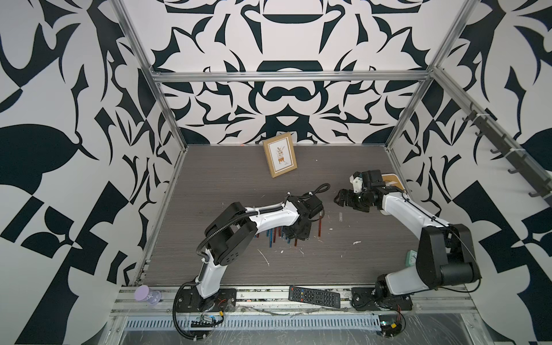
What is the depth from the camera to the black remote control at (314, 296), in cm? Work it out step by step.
Opposite edges: (288, 291), (340, 300)
True size ≈ 17.9 cm
Size in pixels = √((340 - 288)² + (300 - 291)²) = 53 px
Focal length ≈ 220 px
Depth = focal length · true size / size in pixels = 220 · 17.9 / 53 = 74.3 cm
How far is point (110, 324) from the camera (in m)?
0.72
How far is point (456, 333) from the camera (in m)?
0.71
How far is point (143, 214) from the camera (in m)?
0.92
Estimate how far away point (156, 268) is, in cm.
83.1
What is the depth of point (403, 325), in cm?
71.1
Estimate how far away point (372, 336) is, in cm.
69.9
